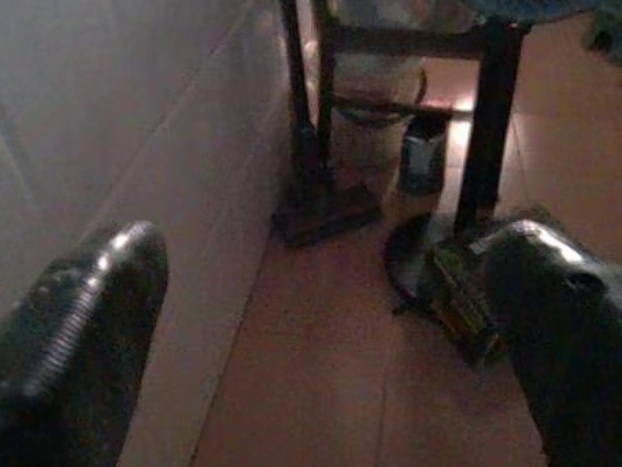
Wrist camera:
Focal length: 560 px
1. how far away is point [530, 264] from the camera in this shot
about 8.4 centimetres
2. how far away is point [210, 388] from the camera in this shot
about 84.5 centimetres
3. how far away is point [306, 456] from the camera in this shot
about 81.1 centimetres
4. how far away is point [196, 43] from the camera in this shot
about 64.8 centimetres
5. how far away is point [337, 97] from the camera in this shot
about 105.6 centimetres
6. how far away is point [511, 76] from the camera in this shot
about 78.8 centimetres
